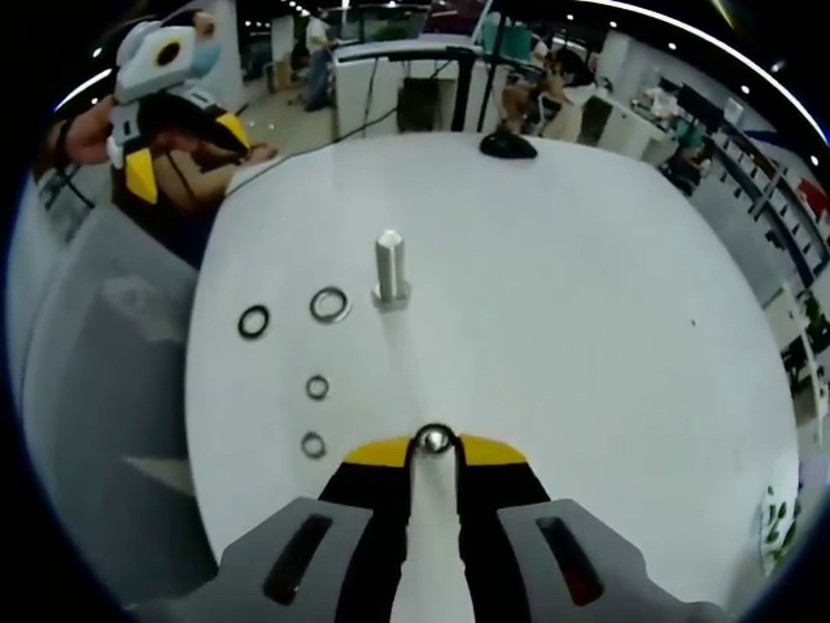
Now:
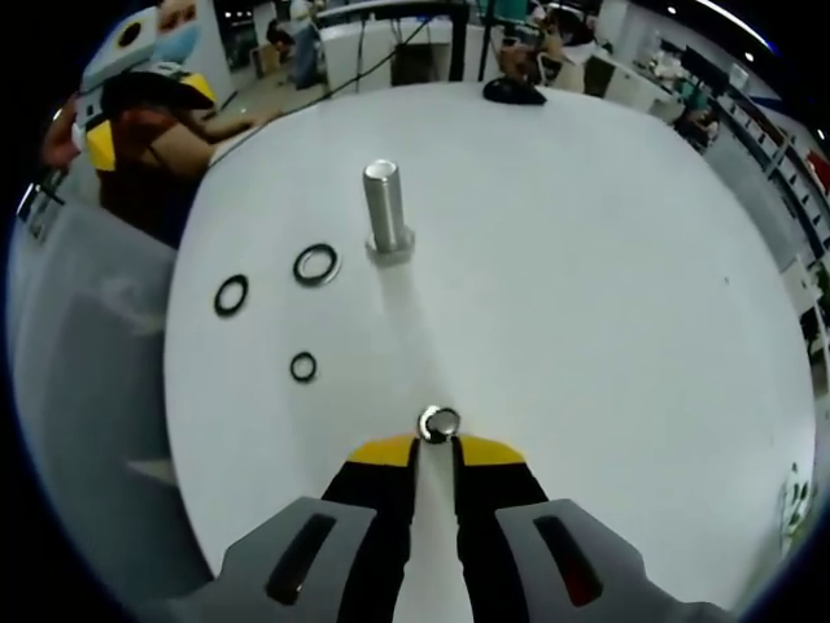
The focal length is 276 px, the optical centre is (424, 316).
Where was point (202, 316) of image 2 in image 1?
[226, 336]
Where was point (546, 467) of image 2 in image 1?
hidden
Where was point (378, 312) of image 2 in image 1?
[380, 348]
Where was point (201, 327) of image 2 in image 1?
[225, 346]
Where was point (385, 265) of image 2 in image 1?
[387, 310]
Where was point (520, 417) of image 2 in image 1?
[490, 436]
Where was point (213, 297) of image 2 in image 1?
[236, 321]
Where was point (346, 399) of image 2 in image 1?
[352, 415]
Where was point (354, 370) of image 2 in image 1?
[360, 393]
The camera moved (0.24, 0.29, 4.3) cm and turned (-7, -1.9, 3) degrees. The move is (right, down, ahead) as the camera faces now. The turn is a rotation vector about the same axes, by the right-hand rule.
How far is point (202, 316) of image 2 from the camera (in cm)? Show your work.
In image 1: (226, 336)
Lens distortion: too large to triangulate
Depth ≈ 16.3 cm
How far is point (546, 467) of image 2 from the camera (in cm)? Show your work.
In image 1: hidden, so can't triangulate
Depth ≈ 12.4 cm
